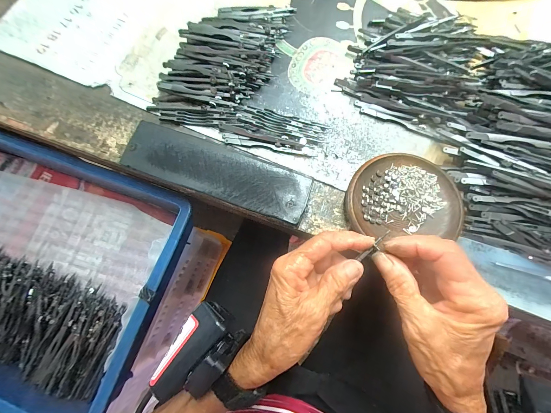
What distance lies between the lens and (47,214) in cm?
38.6

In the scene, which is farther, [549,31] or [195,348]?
[549,31]

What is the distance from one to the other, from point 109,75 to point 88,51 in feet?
0.160

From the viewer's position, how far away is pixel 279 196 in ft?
0.927

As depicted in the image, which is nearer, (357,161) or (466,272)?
(466,272)

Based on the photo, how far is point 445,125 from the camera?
29.8 centimetres

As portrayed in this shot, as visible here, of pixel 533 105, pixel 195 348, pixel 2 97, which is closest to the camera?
pixel 195 348

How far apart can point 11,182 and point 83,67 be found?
204 mm

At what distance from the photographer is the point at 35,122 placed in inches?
12.44

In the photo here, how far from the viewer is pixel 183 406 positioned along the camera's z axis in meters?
0.208

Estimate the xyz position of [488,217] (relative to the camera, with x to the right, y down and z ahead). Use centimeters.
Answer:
(21.6, 1.1, 26.6)

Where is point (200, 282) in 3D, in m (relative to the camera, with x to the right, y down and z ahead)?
(-0.165, 0.167, 0.575)

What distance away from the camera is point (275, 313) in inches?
7.46

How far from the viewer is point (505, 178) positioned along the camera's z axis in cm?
25.6

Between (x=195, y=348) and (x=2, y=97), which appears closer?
(x=195, y=348)

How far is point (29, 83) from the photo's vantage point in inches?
13.22

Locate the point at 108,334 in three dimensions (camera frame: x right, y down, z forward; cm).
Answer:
(-20.3, 15.5, 31.8)

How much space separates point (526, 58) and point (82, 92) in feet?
1.701

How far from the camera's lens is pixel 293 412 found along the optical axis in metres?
0.290

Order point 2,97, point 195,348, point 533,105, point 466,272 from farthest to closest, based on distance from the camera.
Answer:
point 2,97, point 533,105, point 195,348, point 466,272

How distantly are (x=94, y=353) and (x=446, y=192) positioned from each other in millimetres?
442

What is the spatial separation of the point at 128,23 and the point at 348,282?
431 millimetres

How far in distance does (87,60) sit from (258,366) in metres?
0.406
